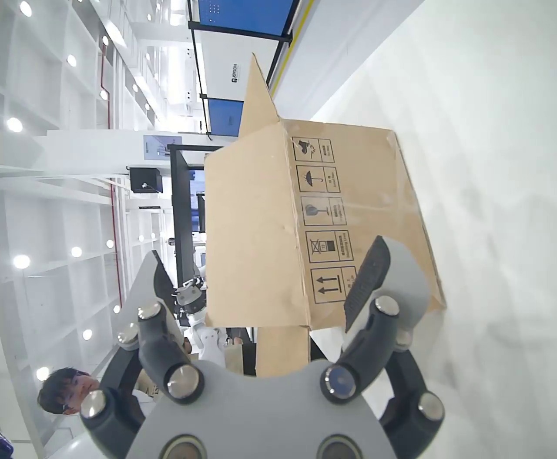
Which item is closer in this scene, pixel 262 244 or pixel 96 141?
pixel 262 244

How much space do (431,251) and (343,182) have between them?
131 millimetres

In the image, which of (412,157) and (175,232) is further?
(175,232)

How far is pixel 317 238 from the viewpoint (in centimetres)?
21.9

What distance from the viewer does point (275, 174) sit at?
0.775 feet

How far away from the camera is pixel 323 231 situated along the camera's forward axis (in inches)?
8.73

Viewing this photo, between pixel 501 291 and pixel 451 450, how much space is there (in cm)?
19.4

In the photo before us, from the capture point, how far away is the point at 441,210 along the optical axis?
228mm

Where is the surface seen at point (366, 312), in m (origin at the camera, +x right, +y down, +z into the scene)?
(0.030, 0.029, 0.073)

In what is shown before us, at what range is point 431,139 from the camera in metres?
0.234

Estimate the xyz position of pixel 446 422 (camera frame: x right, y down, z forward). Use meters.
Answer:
(0.189, 0.216, 0.218)

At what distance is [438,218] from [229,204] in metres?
0.241

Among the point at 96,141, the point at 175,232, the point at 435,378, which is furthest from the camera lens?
the point at 96,141

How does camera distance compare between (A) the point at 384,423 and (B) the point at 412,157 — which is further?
(B) the point at 412,157

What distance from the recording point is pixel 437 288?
9.10 inches

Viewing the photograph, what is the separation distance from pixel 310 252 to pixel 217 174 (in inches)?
6.27

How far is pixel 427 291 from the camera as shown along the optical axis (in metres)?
0.076

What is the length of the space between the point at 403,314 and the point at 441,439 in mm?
296

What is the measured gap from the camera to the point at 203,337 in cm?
64.1

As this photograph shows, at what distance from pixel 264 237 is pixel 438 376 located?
0.840ft

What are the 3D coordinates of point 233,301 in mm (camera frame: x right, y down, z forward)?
(-49, 81, 235)

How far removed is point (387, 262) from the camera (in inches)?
3.18

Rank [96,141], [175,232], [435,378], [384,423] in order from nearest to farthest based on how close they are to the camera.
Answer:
[384,423] < [435,378] < [175,232] < [96,141]
